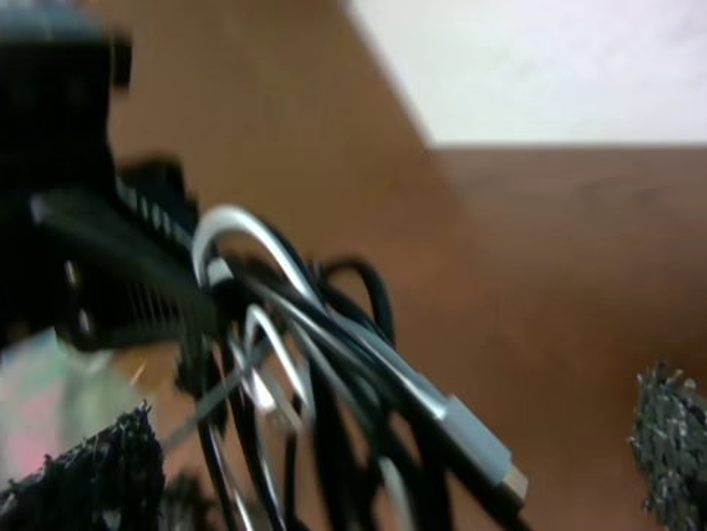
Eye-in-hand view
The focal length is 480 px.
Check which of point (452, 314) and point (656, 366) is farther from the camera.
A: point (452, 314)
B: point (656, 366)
A
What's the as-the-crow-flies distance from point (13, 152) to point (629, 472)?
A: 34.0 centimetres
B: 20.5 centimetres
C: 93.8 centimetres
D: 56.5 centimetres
B
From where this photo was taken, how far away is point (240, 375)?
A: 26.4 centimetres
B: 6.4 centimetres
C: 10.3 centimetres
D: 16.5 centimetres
D
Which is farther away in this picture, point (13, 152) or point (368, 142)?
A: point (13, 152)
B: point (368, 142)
B
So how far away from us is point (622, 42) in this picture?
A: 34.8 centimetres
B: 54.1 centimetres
B
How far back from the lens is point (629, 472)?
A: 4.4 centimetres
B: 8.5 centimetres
B
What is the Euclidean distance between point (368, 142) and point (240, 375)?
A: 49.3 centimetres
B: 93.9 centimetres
B
